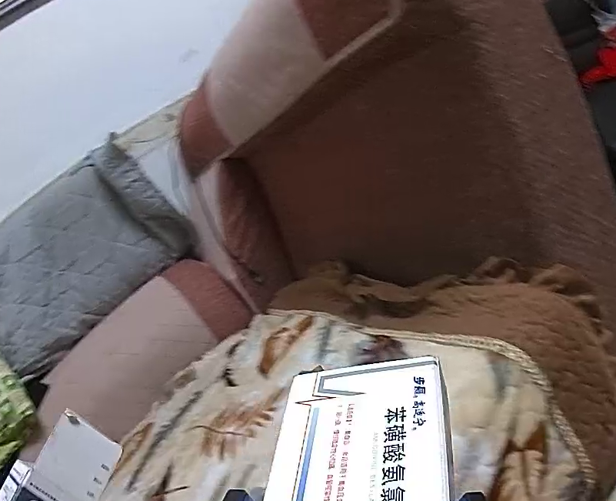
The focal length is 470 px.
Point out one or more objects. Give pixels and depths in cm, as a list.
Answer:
- brown sofa (415, 140): 56.8 cm

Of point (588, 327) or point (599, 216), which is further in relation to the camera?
point (599, 216)

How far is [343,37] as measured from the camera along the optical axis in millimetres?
509

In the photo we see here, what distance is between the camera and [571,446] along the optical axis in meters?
0.39

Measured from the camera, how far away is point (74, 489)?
6.44 inches

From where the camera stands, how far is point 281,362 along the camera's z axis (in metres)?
0.69

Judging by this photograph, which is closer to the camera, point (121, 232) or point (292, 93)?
point (292, 93)

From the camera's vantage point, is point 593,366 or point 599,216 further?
point 599,216

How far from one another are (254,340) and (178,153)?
27.02 inches

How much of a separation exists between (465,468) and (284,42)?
55.4cm

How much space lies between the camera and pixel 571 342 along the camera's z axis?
41.1 cm

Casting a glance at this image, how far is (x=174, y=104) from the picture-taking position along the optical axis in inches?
51.67

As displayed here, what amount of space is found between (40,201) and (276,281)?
0.64 metres

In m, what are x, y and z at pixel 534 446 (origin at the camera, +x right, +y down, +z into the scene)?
(0.208, 0.171, 0.368)

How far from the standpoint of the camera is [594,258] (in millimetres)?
492

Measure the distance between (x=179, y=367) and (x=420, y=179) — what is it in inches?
25.55

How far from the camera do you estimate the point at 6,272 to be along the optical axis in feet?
3.15

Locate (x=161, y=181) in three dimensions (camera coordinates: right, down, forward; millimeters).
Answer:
(-407, -210, 1286)
